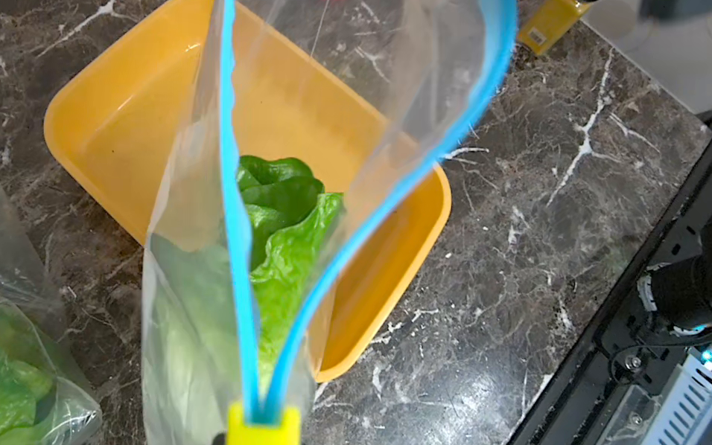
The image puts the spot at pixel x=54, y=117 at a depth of 40.7 cm.
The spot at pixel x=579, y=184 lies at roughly 65.3 cm from the camera.
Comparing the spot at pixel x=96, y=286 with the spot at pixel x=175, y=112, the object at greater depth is the spot at pixel x=175, y=112.
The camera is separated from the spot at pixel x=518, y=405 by 54.2 cm.
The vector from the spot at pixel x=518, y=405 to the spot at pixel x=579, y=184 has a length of 25.6 cm.
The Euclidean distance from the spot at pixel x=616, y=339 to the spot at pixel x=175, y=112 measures 50.8 cm.
